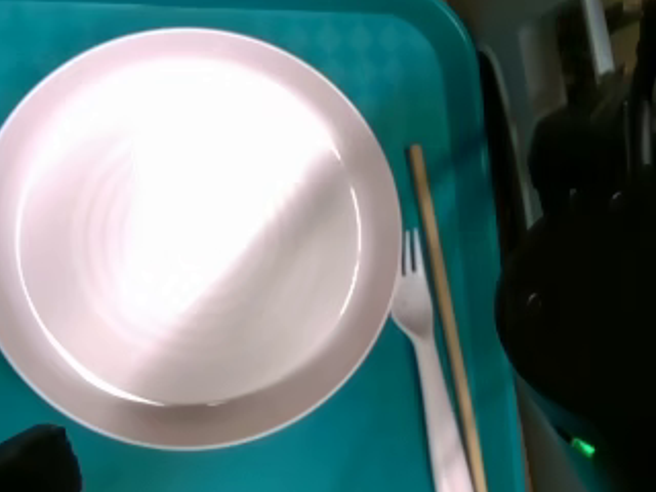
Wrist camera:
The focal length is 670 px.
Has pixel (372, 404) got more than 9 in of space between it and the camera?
Yes
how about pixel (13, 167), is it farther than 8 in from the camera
Yes
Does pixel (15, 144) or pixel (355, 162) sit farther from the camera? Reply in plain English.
Pixel (355, 162), I'd say.
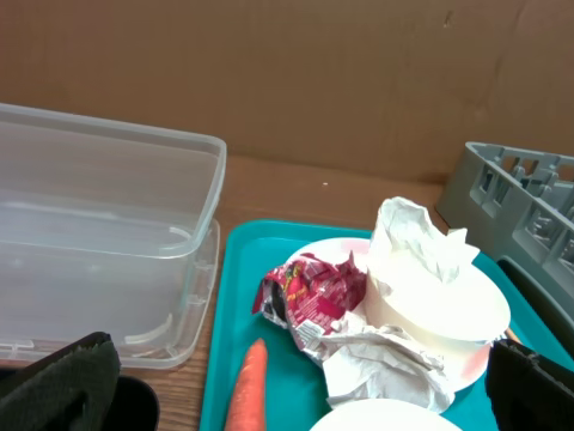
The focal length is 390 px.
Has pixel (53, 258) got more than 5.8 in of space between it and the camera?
Yes
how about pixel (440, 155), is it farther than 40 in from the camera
No
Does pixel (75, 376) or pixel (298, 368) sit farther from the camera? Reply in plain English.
Pixel (298, 368), I'd say.
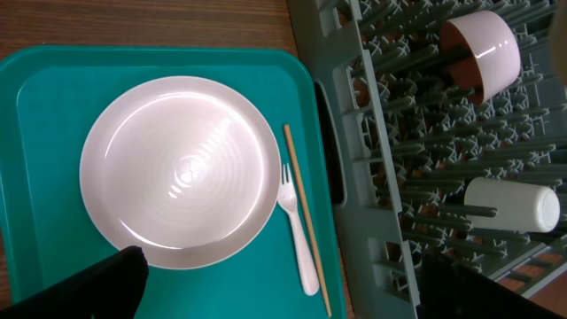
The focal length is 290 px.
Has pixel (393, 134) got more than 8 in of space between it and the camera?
Yes
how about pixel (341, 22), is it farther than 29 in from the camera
No
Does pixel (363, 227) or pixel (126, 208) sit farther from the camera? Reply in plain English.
Pixel (363, 227), I'd say.
